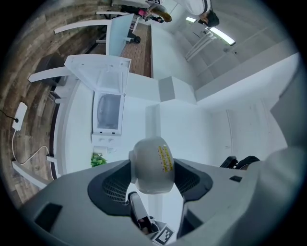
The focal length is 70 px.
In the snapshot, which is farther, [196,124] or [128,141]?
[196,124]

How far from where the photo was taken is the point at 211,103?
1.060 m

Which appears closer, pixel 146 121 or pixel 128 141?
pixel 128 141

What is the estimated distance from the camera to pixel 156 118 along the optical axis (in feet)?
3.282

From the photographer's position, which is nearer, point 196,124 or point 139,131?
point 139,131

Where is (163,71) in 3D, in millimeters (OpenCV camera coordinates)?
(191, -982, 1183)

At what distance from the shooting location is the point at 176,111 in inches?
40.64

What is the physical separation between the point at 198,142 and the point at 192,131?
10.35 inches

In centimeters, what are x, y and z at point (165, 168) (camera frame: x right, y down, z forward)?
(1.7, 6.1, 8.8)

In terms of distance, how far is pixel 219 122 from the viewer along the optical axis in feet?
4.374

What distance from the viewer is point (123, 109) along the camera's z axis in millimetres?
525

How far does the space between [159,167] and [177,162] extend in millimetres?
27

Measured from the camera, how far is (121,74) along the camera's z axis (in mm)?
225

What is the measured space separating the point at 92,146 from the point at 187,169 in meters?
0.702

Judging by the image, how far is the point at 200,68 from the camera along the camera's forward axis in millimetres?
1704

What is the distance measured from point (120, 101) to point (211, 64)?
2.538 m

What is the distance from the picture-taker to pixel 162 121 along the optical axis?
89.6cm

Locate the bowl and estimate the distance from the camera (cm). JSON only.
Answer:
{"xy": [152, 163], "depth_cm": 8.8}
